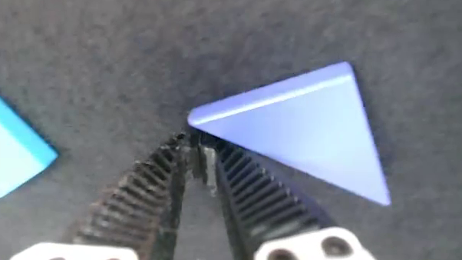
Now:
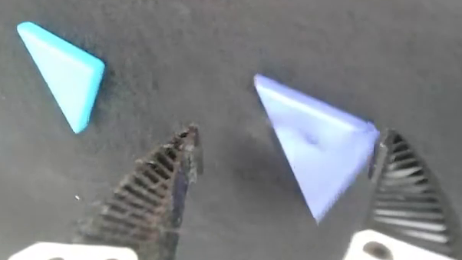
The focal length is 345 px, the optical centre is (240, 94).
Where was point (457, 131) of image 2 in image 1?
out of view
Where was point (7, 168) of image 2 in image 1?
out of view
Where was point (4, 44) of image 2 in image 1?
out of view
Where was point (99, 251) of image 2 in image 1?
on the gripper
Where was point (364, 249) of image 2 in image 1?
on the gripper
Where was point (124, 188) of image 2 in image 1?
on the gripper
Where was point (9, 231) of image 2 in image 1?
out of view
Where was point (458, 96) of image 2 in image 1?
out of view
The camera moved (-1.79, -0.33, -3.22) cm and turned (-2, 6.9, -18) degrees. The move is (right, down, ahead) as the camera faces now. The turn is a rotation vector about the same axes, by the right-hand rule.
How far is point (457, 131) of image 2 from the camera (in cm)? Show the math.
Same point in image 1: out of view, so can't triangulate
Depth: about 12.5 cm
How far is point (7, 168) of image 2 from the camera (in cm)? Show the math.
Same point in image 1: out of view, so can't triangulate
Depth: about 19.8 cm
